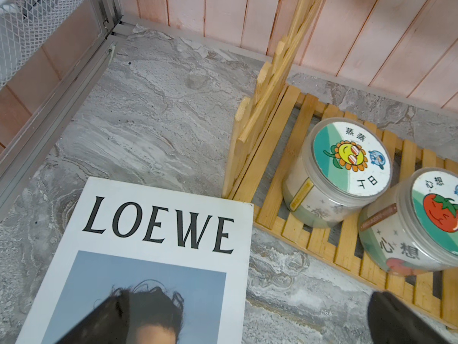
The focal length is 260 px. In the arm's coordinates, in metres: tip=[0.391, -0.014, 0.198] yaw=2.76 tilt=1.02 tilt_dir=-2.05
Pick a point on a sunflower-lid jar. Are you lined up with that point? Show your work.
Sunflower-lid jar: pixel (348, 157)
Spot straight below the gripper: (221, 313)
Error right in the picture ≈ 0.100 m
Error up in the picture ≈ 0.108 m
Picture right, in the arm's axes = (cos(yaw), sin(yaw)) = (cos(2.76), sin(2.76)) = (-0.928, 0.372)
Picture up, in the arm's axes = (-sin(yaw), cos(yaw)) = (-0.372, -0.928)
Move = error right × picture right + error up × picture up = 0.100 × (-0.928, 0.372) + 0.108 × (-0.372, -0.928) = (-0.133, -0.063) m
Target = tip + move = (0.391, -0.014) + (-0.133, -0.063) = (0.258, -0.077) m
Length of the move = √((-0.133)² + (-0.063)²) = 0.147 m
Lined up (within 0.02 m)? 0.147 ≥ 0.02, so no
